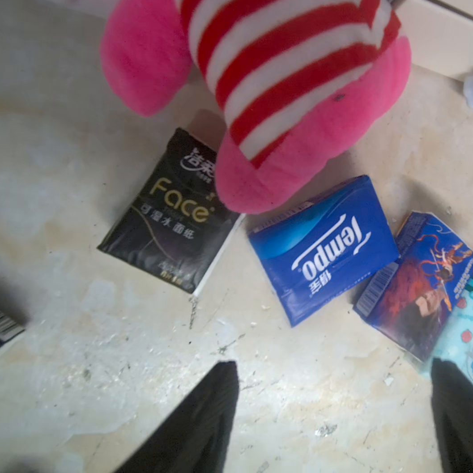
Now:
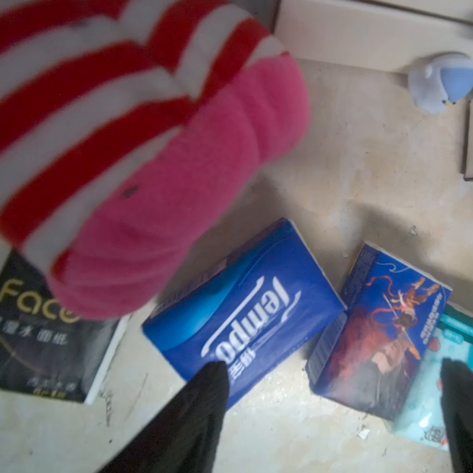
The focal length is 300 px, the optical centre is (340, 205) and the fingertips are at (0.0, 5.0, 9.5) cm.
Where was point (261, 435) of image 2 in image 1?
[307, 364]
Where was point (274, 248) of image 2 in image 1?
[354, 193]
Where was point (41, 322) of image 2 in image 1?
[178, 217]
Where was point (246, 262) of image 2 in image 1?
[333, 200]
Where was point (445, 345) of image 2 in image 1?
[470, 304]
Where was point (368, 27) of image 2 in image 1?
[453, 33]
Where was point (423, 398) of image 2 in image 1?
[449, 345]
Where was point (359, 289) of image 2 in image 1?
[410, 243]
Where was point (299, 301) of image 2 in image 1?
[368, 240]
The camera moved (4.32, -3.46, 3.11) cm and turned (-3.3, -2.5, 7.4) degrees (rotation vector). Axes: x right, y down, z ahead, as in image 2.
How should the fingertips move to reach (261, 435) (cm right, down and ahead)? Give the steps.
Match in image 1: (307, 364)
Lens distortion: small
With the camera's turn undone = (307, 364) rotated by (3.3, 2.5, -7.4) degrees = (340, 344)
Parallax in y = 344 − 435 = -91 px
Pixels from centre = 344 − 205 = 139 px
Depth = (focal length × move down − pixels from centre × move ahead) / parallax = (300 × (-3.46) − 139 × 3.11) / (-91) = (-1038 − 432.29) / (-91) = -1470.29 / (-91) = 16.2 cm
Right of the camera ≈ -4.3 cm
Down from the camera ≈ 11.6 cm
From the fingertips = (right, down, depth) − fingertips = (-4.3, 11.6, 16.2) − (0.0, 5.0, 9.5) = (-4.3, 6.6, 6.7) cm
Is that point where the fingertips would close? no
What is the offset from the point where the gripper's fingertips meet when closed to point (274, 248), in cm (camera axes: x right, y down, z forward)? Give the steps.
Match in image 1: (354, 193)
Lens distortion: small
With the camera's turn undone = (354, 193) rotated by (3.3, 2.5, -7.4) degrees = (364, 173)
Parallax in x = 364 − 274 = 90 px
Pixels from centre = 364 − 340 = 24 px
Depth = (focal length × move right − pixels from centre × move ahead) / parallax = (300 × 4.32 − 24 × 3.11) / 90 = (1296 − 74.64) / 90 = 1221.36 / 90 = 13.6 cm
Right of the camera ≈ -3.0 cm
Down from the camera ≈ 1.8 cm
From the fingertips = (right, down, depth) − fingertips = (-3.0, 1.8, 13.6) − (0.0, 5.0, 9.5) = (-3.0, -3.2, 4.1) cm
Is that point where the fingertips would close? no
